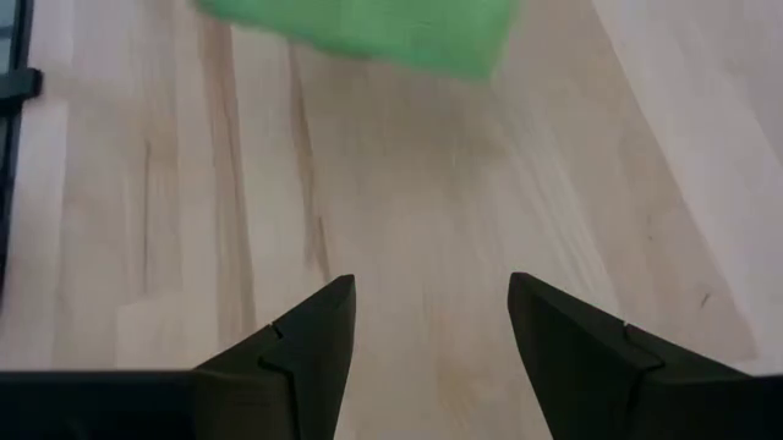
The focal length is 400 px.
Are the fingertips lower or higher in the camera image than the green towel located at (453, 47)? Lower.
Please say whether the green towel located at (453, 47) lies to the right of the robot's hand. Yes.
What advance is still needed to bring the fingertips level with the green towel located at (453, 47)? ~17.2 centimetres.
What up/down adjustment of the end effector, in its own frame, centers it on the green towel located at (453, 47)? 7.2 centimetres up.
